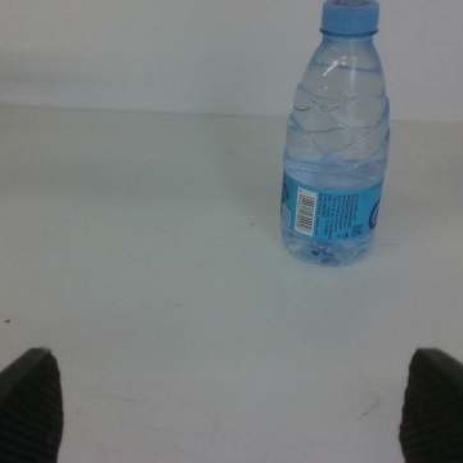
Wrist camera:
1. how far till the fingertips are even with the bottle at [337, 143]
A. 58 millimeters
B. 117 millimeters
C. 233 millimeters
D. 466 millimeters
C
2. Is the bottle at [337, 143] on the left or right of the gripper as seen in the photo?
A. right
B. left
A
